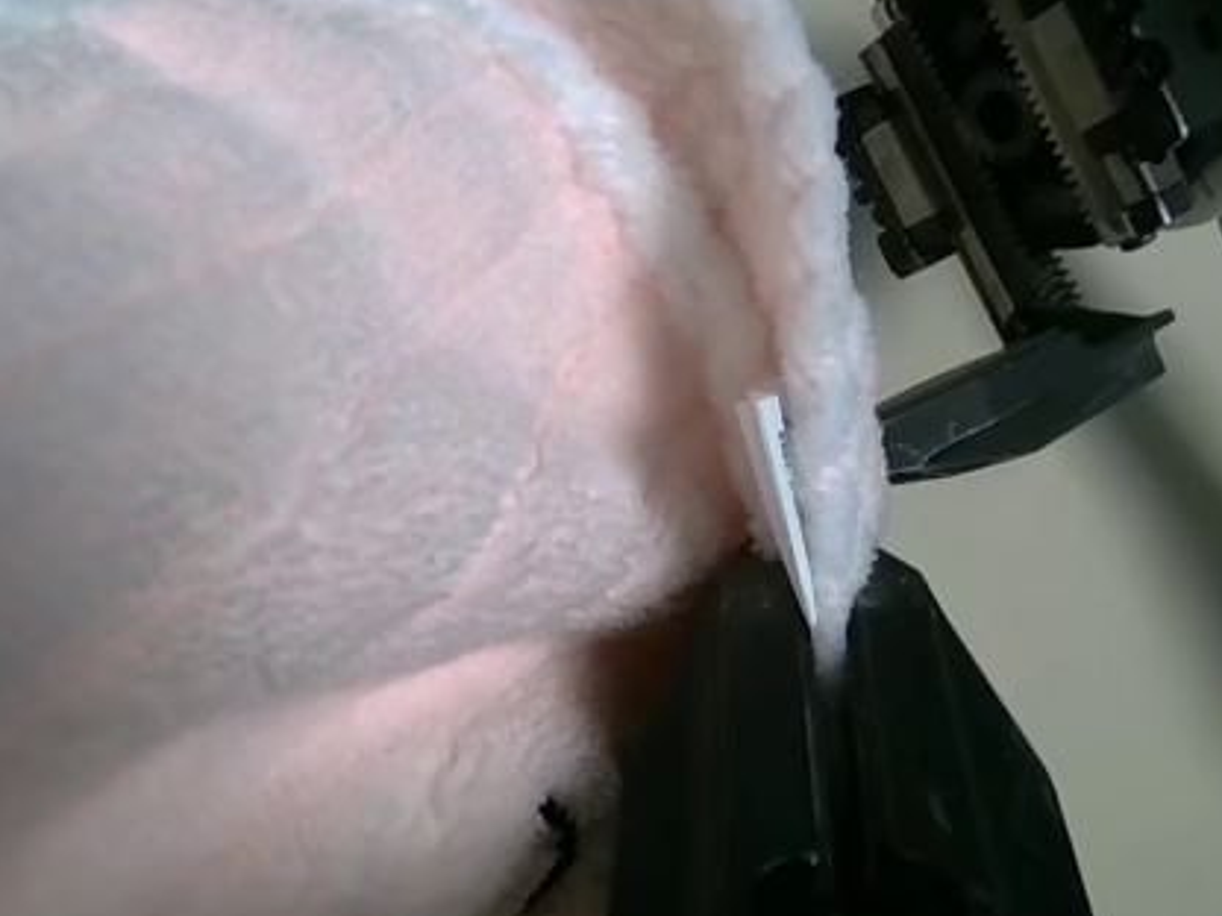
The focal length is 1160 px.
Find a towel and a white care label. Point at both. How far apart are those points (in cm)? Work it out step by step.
Towel: pixel (265, 318), depth ≈ 9.6 cm
White care label: pixel (762, 415), depth ≈ 9.8 cm
Gap in the image plane ≈ 4.2 cm
Depth gap = 9.8 - 9.6 = 0.2 cm
Total distance = √(gap in the image plane² + depth gap²) = √(4.2² + 0.2²) = 4.2 cm
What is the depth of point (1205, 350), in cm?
37.7
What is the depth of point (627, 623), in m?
0.106
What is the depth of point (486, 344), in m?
0.105
